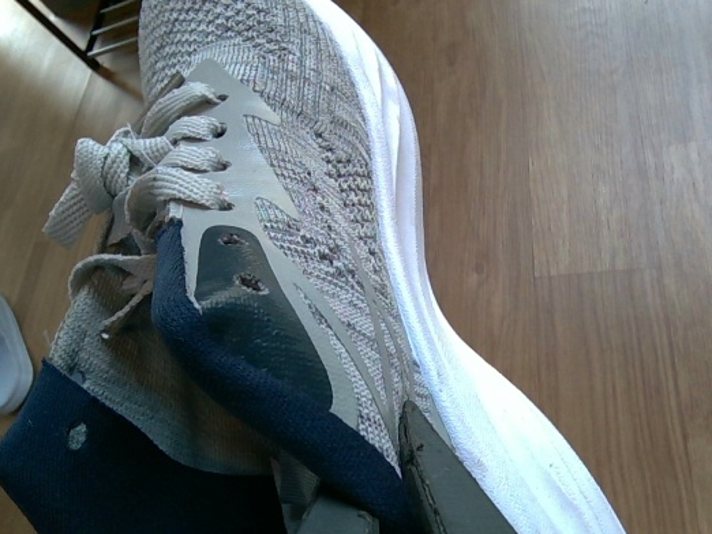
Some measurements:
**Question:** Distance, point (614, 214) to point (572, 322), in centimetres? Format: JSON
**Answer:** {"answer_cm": 12.8}

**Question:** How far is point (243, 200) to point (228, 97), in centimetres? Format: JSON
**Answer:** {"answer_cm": 4.6}

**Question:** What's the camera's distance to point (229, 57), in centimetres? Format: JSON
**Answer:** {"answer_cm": 15.0}

